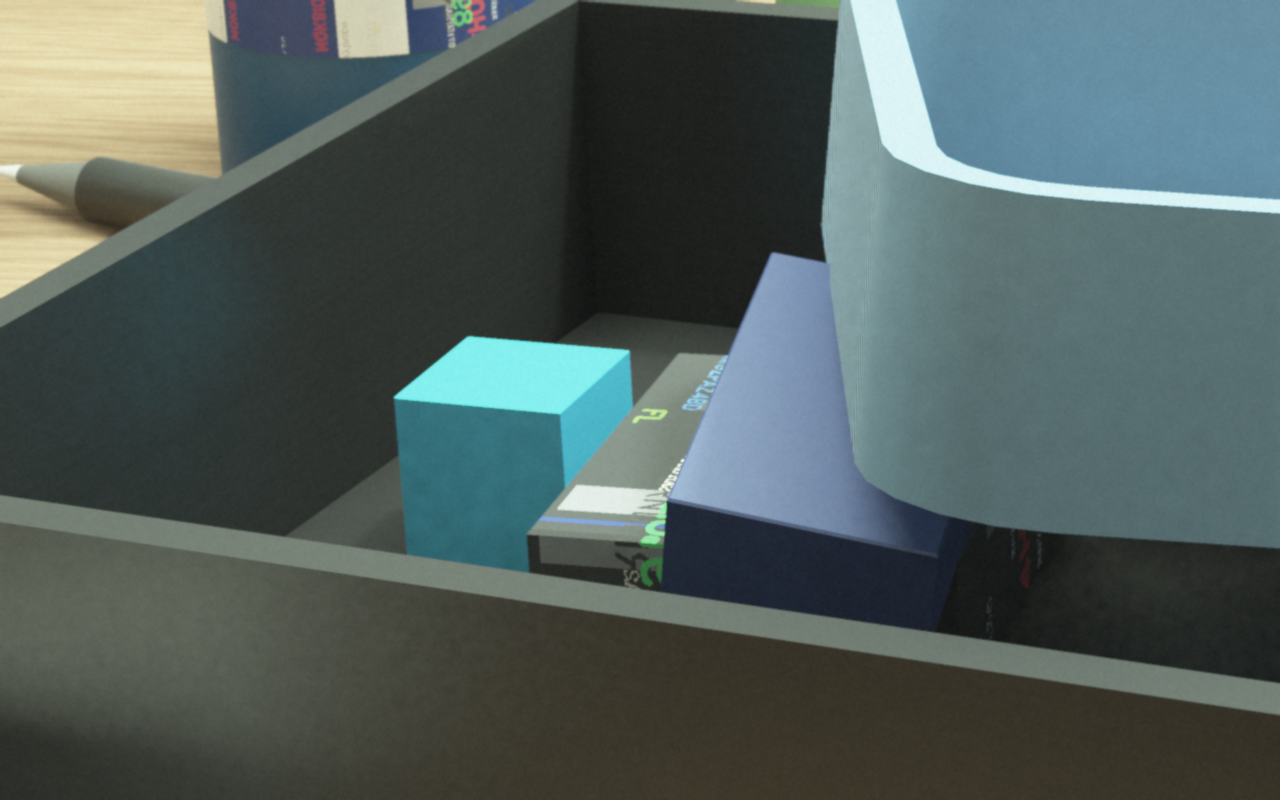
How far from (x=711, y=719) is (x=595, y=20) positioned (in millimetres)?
335

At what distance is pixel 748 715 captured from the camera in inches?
21.36

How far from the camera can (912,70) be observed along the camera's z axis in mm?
625

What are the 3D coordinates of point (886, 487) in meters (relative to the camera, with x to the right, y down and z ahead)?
(0.036, 0.013, 0.572)

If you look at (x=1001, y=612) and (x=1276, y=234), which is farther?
(x=1001, y=612)

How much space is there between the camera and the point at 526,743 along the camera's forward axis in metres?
0.562

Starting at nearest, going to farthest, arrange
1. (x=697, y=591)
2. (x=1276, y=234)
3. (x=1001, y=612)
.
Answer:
(x=1276, y=234)
(x=697, y=591)
(x=1001, y=612)

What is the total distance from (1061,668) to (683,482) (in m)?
0.130

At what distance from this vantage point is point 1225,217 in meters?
0.546

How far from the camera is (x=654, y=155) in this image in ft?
2.821

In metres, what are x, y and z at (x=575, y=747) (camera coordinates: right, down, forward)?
(-0.009, 0.049, 0.558)

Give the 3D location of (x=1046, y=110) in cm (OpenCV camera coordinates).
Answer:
(7.7, -5.5, 74.2)

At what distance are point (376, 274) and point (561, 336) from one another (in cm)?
8.5

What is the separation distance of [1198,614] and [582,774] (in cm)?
18.7

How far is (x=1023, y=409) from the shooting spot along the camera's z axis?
55.5 centimetres

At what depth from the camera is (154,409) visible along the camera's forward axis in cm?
72.1

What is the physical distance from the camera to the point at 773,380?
663 millimetres

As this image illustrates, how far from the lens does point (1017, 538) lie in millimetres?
711

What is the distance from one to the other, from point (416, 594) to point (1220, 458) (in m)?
0.116

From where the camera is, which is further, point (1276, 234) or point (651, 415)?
point (651, 415)

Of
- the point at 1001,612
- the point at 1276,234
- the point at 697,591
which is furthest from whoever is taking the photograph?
the point at 1001,612

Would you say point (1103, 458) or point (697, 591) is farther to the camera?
point (697, 591)
